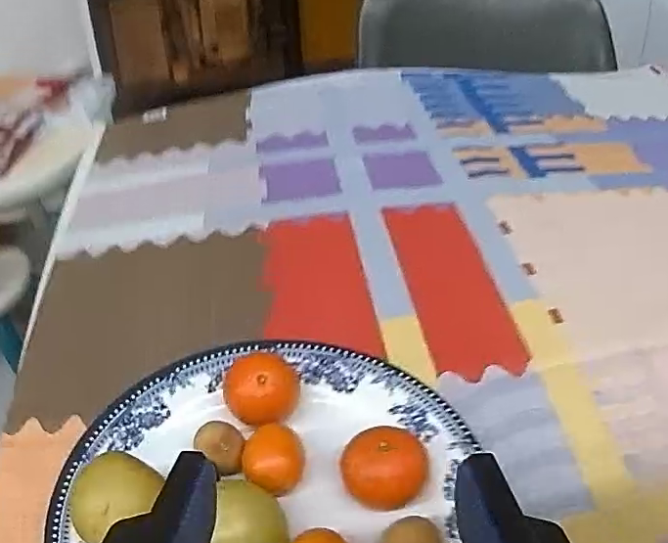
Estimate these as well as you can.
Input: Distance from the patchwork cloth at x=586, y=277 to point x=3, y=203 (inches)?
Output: 42.1 inches
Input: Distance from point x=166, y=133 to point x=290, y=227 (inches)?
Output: 9.2 inches
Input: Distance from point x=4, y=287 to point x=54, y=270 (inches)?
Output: 35.3 inches
